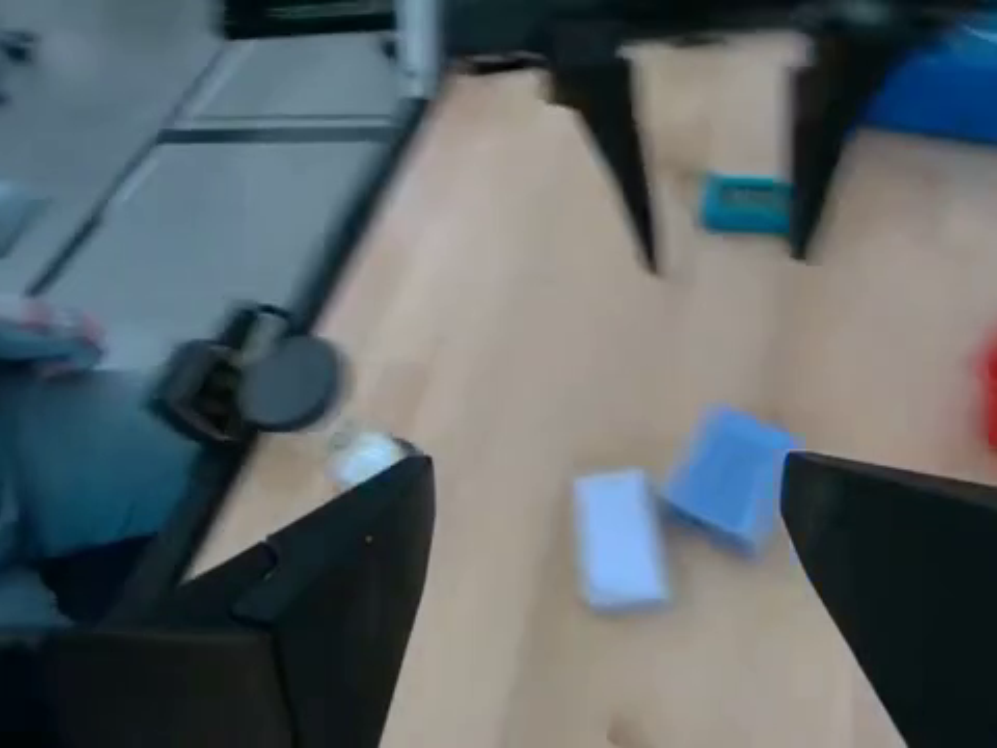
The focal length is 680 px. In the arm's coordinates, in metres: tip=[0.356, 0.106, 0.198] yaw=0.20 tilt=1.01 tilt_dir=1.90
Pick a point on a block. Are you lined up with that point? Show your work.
Block: pixel (620, 537)
Where the gripper would land if lowered straight down: (686, 715)
Offset right in the picture: about -0.021 m
Offset up in the picture: about 0.072 m
Picture right, in the arm's axes = (cos(yaw), sin(yaw)) = (cos(0.20), sin(0.20)) = (0.980, 0.199)
Picture up, in the arm's axes = (-sin(yaw), cos(yaw)) = (-0.199, 0.980)
Move = offset right * picture right + offset up * picture up = -0.021 * (0.980, 0.199) + 0.072 * (-0.199, 0.980) = (-0.035, 0.066) m
New position = tip + move = (0.356, 0.106) + (-0.035, 0.066) = (0.321, 0.172) m
Length of the move = sqrt((-0.035)^2 + 0.066^2) = 0.075 m
Lined up (within 0.02 m)? 0.075 >= 0.02, so no
